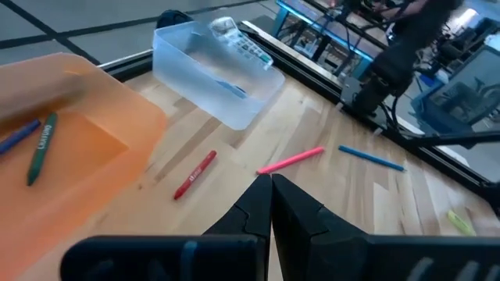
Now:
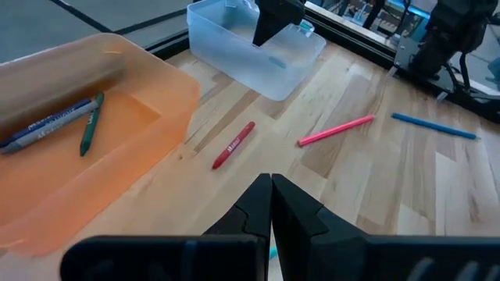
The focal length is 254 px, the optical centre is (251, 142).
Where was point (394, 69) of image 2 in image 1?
[341, 104]
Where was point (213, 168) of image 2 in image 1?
[174, 199]
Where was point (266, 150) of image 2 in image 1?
[227, 179]
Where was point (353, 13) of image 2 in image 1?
[304, 44]
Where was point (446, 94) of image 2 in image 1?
[381, 129]
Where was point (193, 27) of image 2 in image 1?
[158, 52]
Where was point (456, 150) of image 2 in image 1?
[389, 180]
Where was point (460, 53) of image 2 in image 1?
[393, 96]
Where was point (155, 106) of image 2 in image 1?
[114, 131]
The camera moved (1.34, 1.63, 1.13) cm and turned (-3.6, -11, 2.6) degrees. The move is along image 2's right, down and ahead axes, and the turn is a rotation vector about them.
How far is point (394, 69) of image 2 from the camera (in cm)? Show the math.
In image 1: (341, 104)
Lens distortion: small
Corrected for the turn = (341, 104) rotated by (3.6, 11, -2.6) degrees = (400, 77)
Disparity in y = 77 - 69 = 8 px, too small to triangulate
Depth ≈ 51.5 cm
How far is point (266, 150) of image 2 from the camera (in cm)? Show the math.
In image 1: (227, 179)
Lens distortion: small
Corrected for the turn = (227, 179) rotated by (3.6, 11, -2.6) degrees = (277, 163)
Disparity in y = 163 - 150 = 13 px
Pixels from centre = 163 - 142 = 21 px
Depth = (focal length × move down - pixels from centre × move ahead) / disparity = (254 × 1.63 - 21 × 1.13) / 13 = (414.02 - 23.73) / 13 = 390.29 / 13 = 30.0 cm
